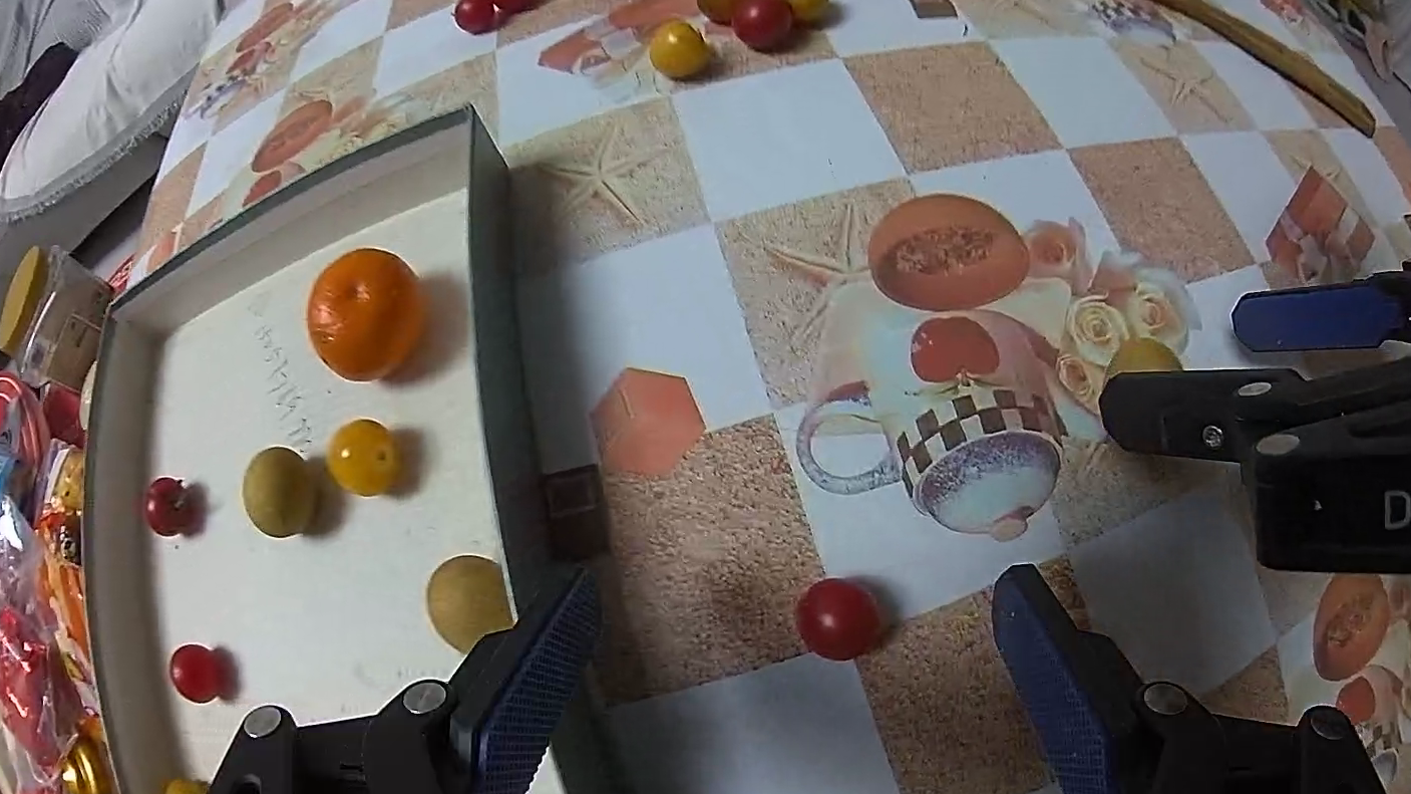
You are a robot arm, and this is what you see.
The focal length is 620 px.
Q1. Using only one horizontal arrow key, which one, right or left, walks a crosshair from the red cherry tomato at 840,617 onto the yellow tomato at 364,457?
A1. left

Q2. To crop this photo so the red cherry tomato at 840,617 stays in but the yellow tomato at 364,457 is cut off, which side should I trim from, left or right?
A2. left

Q3. Would the test x < width / 2 evaluate to true for the white tray at 489,284?
A3. yes

